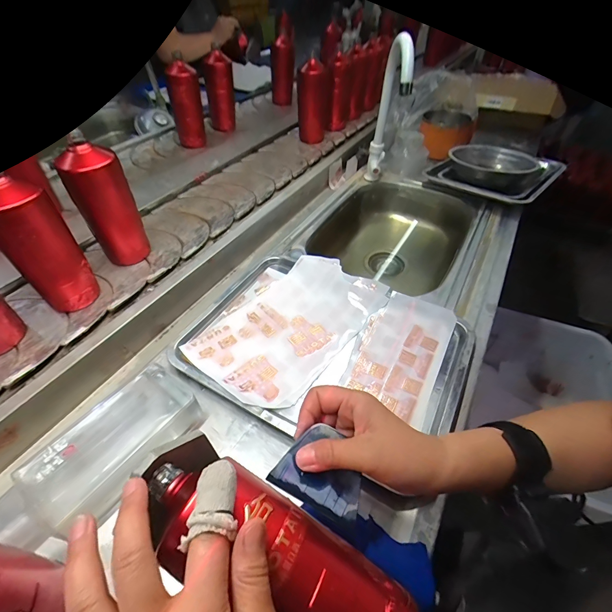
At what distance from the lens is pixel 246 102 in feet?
3.882

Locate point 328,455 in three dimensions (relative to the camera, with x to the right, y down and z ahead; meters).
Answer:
(0.017, 0.116, 0.253)

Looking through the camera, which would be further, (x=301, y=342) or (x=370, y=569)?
(x=301, y=342)

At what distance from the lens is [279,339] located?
504mm

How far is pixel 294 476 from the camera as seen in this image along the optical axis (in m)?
0.261

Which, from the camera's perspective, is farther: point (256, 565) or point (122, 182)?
point (122, 182)

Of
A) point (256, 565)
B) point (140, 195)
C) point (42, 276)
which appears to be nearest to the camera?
point (256, 565)

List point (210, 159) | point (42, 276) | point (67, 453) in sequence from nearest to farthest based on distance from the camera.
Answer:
point (67, 453) < point (42, 276) < point (210, 159)

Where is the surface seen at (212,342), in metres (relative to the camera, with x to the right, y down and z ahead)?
(-0.142, 0.055, 0.499)

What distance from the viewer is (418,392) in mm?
434

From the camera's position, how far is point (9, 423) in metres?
0.397

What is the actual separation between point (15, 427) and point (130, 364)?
0.151m

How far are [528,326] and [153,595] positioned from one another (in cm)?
135.0

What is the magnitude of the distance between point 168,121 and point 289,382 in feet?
3.363

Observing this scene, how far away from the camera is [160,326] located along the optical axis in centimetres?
54.3

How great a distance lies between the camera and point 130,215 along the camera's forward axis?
563mm

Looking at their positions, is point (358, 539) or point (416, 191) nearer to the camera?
point (358, 539)

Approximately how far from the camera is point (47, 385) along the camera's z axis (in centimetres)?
42.5

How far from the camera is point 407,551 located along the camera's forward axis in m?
0.286

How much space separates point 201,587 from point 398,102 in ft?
3.614

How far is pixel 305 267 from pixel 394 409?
11.44 inches

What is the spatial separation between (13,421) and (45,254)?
0.217 meters

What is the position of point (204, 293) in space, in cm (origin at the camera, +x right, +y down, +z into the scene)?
(-19.5, -2.4, 62.9)
